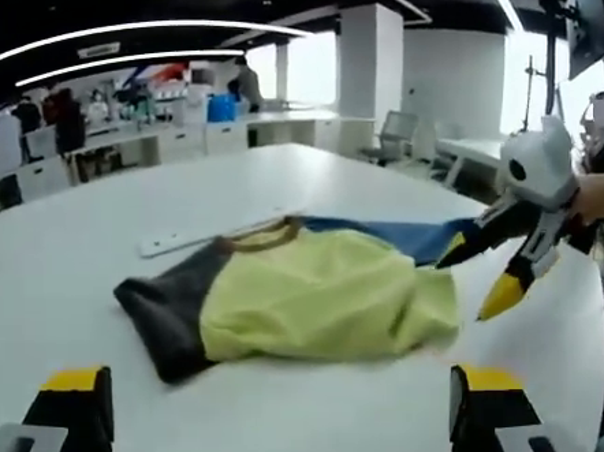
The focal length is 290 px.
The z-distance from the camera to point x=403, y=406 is 19.1 centimeters.
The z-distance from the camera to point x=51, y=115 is 151.5 centimeters.
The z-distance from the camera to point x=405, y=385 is 21.0 centimeters.
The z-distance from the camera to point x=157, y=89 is 467.5 centimeters.
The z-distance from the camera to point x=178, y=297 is 29.2 centimeters.
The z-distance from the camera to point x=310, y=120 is 288.3 centimeters.
